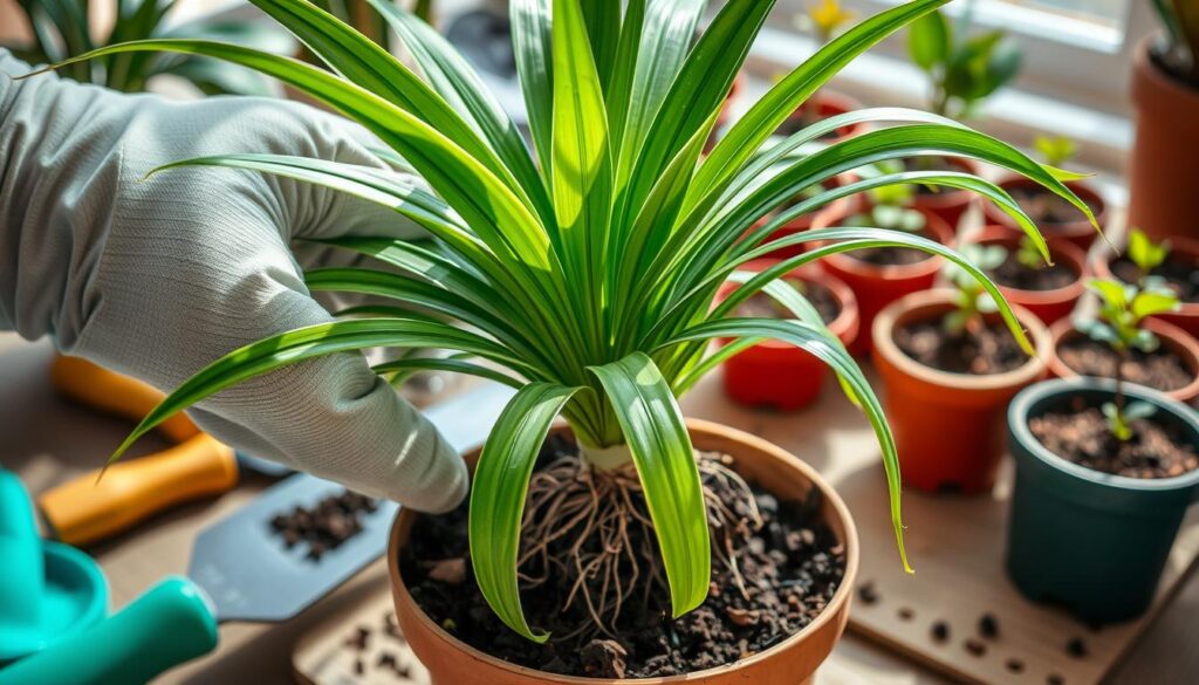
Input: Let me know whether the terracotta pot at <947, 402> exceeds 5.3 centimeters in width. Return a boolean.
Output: true
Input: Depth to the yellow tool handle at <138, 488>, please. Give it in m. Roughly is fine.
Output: approximately 0.69 meters
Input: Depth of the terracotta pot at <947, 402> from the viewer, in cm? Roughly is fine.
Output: approximately 69 centimeters
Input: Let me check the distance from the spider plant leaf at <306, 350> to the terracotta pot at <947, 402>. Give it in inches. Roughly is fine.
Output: approximately 11 inches
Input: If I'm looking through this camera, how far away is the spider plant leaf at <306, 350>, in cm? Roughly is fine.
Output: approximately 50 centimeters
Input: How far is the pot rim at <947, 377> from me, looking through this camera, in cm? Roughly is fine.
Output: approximately 69 centimeters
